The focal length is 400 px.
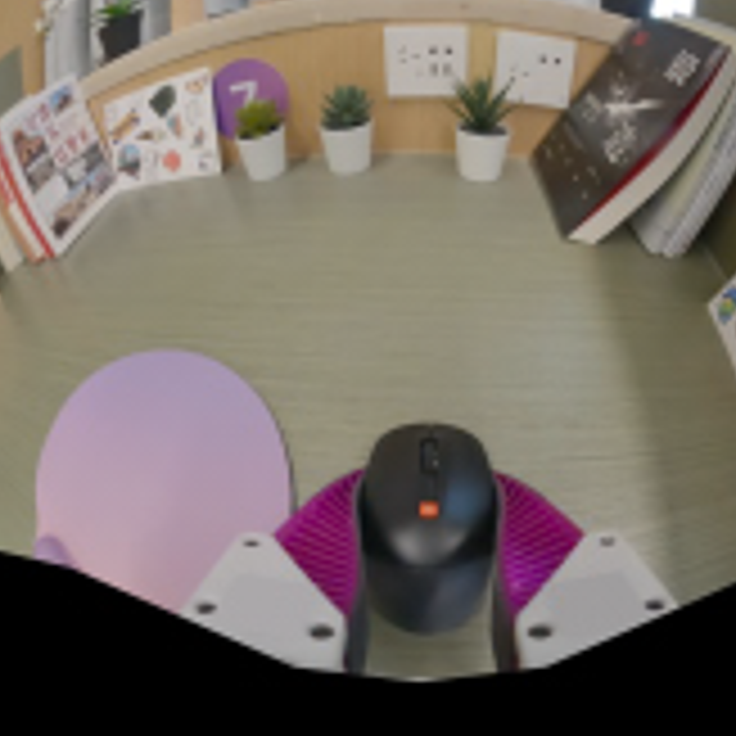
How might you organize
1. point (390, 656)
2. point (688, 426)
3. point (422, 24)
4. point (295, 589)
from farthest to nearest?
point (422, 24)
point (688, 426)
point (390, 656)
point (295, 589)

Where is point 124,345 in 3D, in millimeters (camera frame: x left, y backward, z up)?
(211, -291, 13)

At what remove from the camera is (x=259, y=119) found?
375 millimetres

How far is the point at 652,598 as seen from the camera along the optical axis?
0.061 metres

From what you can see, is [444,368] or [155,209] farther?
[155,209]

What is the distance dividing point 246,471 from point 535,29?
1.571 feet

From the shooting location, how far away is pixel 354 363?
0.846ft

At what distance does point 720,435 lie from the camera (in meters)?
0.184

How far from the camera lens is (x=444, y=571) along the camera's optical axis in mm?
113

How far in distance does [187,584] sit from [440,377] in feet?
0.659

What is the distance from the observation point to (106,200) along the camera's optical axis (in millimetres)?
467

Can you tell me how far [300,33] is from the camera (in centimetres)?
31.6

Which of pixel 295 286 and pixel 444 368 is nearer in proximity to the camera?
pixel 444 368

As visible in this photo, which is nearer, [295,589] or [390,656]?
[295,589]

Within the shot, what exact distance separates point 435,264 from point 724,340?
0.258 meters

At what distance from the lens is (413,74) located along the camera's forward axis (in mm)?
340

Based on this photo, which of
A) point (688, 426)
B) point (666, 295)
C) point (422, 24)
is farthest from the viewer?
point (422, 24)

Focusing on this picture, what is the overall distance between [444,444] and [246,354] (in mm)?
180

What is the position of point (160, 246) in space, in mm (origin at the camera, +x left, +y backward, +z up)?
(230, -371, 123)

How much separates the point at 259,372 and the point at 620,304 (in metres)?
0.274

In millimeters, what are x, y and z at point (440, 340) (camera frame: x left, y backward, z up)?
(-48, -260, 18)

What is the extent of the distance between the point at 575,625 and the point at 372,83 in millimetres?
479

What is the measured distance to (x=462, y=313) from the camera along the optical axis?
272mm
